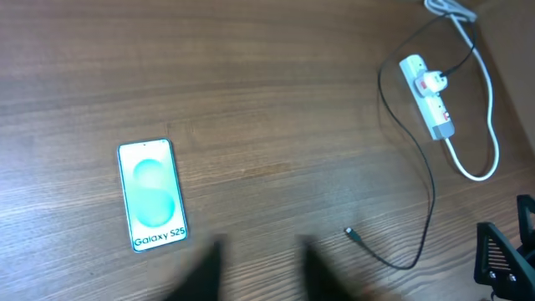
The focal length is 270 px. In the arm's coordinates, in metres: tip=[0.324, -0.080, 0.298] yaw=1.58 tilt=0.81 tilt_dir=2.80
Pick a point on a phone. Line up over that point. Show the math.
Phone: at (147, 170)
Where the gripper would land: (189, 235)
Gap right in the image ≈ -0.064 m
Gap up in the image ≈ 0.086 m
Image right, in the arm's axes = (cos(yaw), sin(yaw)) = (cos(1.58), sin(1.58)) = (-0.009, 1.000)
Image up, in the arm's axes = (-sin(yaw), cos(yaw)) = (-1.000, -0.009)
Move = gap right * image right + gap up * image up = -0.064 * (-0.009, 1.000) + 0.086 * (-1.000, -0.009) = (-0.085, -0.065) m
Goal = tip + move = (0.324, -0.080) + (-0.085, -0.065) = (0.239, -0.145) m
Length of the move = sqrt((-0.085)^2 + (-0.065)^2) = 0.107 m
Lined up before the move (within 0.02 m)? 0.107 >= 0.02, so no
